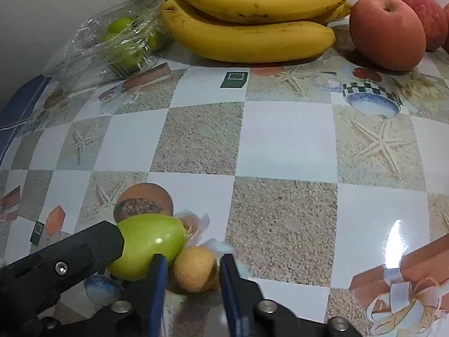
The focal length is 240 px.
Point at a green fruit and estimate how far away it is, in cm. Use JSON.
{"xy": [150, 233], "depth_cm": 13.3}
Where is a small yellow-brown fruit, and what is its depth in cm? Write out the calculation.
Position in the image: (194, 269)
Edge pixels: (190, 247), (199, 292)
Apparent size = √((199 − 190)² + (292 − 247)²) = 46 px
Actual size ≈ 2.5 cm
Depth = focal length × actual size ÷ apparent size = 240 × 2.5 ÷ 46 = 13.0 cm
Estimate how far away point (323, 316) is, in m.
0.108
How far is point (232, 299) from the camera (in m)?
0.088
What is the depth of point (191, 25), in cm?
18.8
